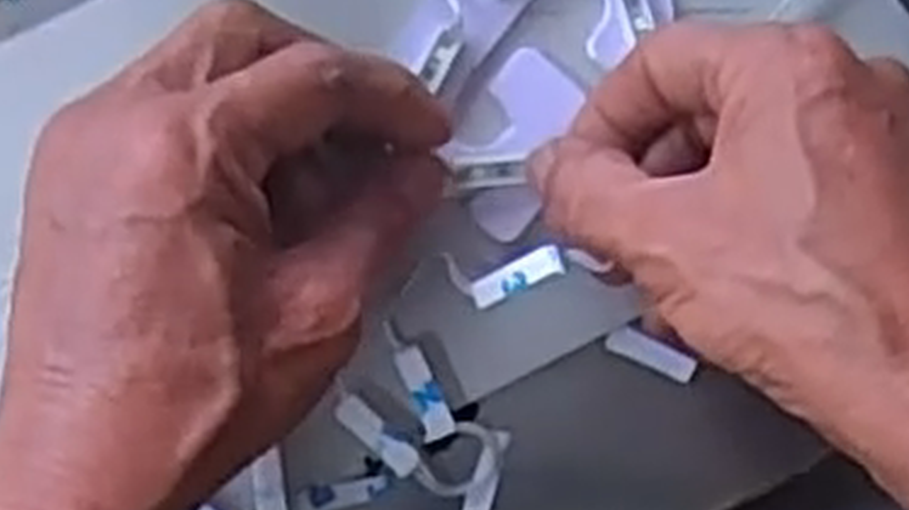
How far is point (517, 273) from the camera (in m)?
0.417
